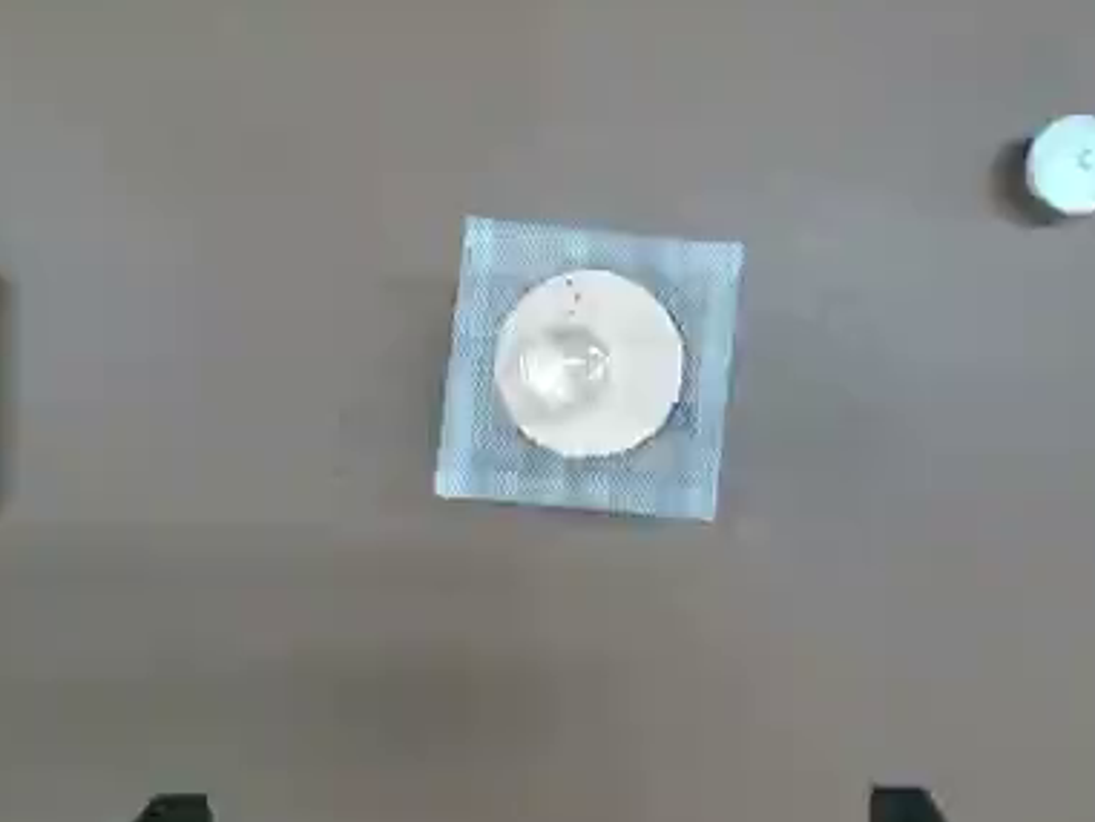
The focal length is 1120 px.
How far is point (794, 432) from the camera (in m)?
0.62
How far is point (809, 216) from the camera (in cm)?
62.4
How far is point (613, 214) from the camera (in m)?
0.62
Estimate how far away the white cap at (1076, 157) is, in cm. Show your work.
Actual size ≈ 5.1 cm
Opposite edges: (1076, 116), (1076, 214)
Apparent size = 214 − 116 = 98 px
Depth = focal length × actual size ÷ apparent size = 1120 × 5.1 ÷ 98 = 58.3 cm
